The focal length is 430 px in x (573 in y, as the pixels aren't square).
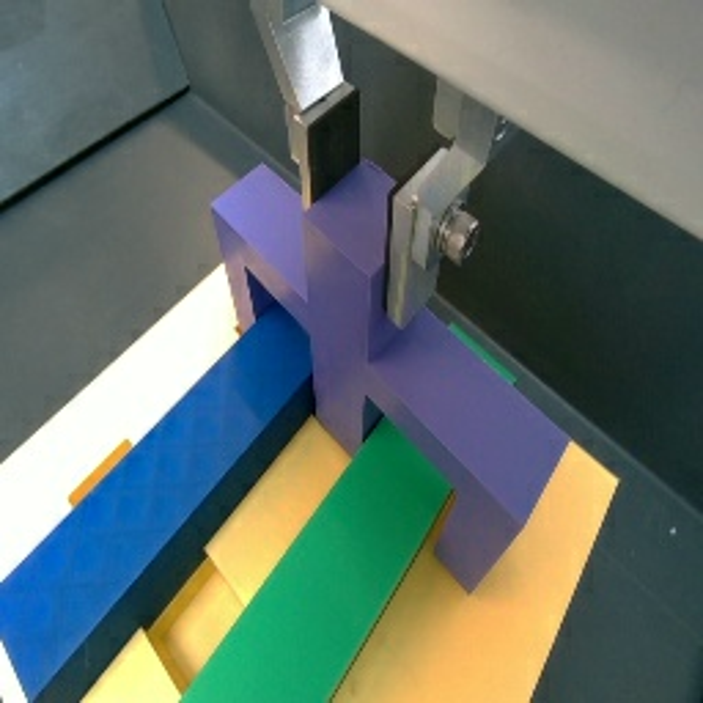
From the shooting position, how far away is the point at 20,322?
0.316 m

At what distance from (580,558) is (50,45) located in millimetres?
507

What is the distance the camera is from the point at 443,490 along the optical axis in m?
0.176

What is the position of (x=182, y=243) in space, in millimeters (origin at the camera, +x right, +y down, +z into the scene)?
(-134, -67, 355)

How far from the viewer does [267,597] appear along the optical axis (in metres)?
0.158

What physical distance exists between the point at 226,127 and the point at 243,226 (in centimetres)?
27.4

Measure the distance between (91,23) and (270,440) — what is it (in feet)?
1.295

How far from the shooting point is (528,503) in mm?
136

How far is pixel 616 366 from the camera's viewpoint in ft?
0.857

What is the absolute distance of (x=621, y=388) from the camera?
0.263m

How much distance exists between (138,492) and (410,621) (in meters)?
0.120

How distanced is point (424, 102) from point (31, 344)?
0.304m

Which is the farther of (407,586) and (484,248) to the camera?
(484,248)

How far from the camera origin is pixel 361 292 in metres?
0.140

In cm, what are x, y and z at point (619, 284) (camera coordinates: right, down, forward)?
(15.9, -2.9, 24.5)

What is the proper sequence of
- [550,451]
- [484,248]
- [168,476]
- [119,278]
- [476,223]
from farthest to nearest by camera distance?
[119,278]
[484,248]
[168,476]
[550,451]
[476,223]

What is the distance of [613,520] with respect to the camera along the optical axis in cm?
25.4

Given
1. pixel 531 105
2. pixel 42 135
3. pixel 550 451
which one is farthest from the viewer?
pixel 42 135

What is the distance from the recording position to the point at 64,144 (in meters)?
0.391

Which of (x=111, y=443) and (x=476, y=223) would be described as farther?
(x=111, y=443)

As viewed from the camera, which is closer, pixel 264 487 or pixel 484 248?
pixel 264 487

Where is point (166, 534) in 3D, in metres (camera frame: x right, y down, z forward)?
(-0.070, 0.054, 0.169)

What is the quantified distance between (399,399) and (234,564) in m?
0.096
